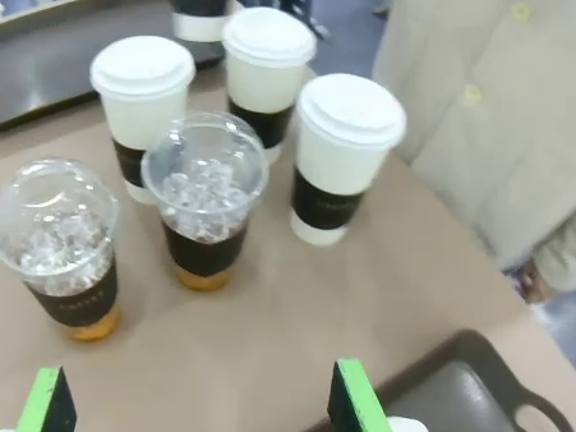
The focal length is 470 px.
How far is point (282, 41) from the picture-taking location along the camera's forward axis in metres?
0.362

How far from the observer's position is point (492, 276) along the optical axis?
0.434 metres

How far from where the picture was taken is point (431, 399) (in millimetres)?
361

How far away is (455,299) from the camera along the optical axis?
421 millimetres

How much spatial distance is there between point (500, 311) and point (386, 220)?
0.494ft

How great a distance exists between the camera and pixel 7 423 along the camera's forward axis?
284 mm

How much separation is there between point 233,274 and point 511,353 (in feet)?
0.880

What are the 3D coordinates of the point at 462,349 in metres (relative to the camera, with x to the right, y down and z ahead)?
(0.158, 0.117, 0.387)

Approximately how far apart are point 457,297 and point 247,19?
316 millimetres

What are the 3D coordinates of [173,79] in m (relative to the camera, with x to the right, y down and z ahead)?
(-0.084, -0.102, 0.330)

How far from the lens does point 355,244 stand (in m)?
0.465

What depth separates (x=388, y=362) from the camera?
384mm

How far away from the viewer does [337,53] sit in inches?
84.49

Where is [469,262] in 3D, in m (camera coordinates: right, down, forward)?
(0.184, 0.045, 0.447)

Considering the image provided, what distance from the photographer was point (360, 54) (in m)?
2.156
